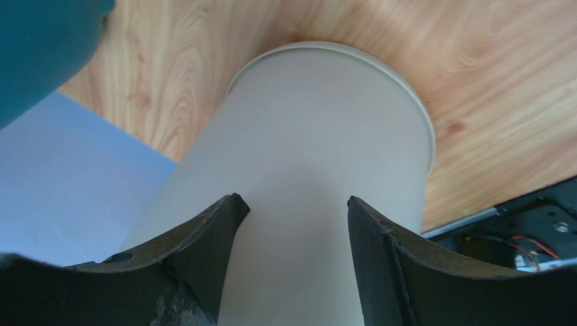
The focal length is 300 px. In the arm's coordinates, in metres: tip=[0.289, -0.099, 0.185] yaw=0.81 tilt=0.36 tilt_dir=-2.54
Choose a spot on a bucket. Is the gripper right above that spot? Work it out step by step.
Bucket: at (320, 136)
Spot straight below the gripper: (334, 107)
Offset right in the picture ~ -0.002 m
Offset up in the picture ~ -0.004 m
Picture right, in the arm's axes = (cos(yaw), sin(yaw)) = (cos(0.81), sin(0.81)) = (0.689, 0.724)
Picture up, in the arm's axes = (-sin(yaw), cos(yaw)) = (-0.724, 0.689)
Move = offset right * picture right + offset up * picture up = -0.002 * (0.689, 0.724) + (-0.004) * (-0.724, 0.689) = (0.002, -0.004) m
Goal = tip + move = (0.289, -0.099) + (0.002, -0.004) = (0.291, -0.103) m
Distance to move = sqrt(0.002**2 + (-0.004)**2) = 0.004 m
Lined up (within 0.02 m)? 0.004 < 0.02, so yes
